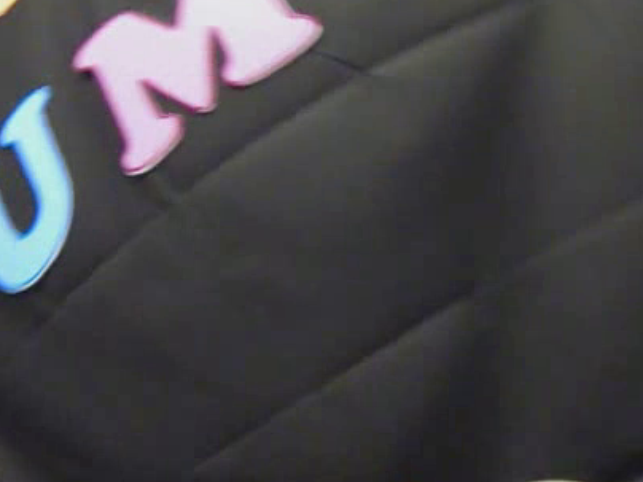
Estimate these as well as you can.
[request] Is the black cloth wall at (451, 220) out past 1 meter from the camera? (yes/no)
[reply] no
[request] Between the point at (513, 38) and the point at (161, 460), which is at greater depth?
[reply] the point at (161, 460)
